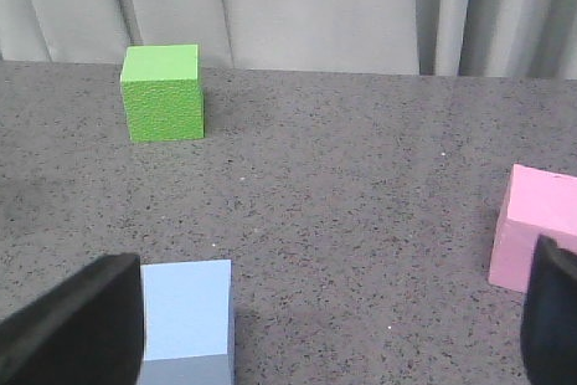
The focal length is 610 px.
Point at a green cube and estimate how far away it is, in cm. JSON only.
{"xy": [160, 76], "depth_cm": 49.5}
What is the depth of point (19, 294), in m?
0.387
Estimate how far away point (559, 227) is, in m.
0.369
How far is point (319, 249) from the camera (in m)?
0.429
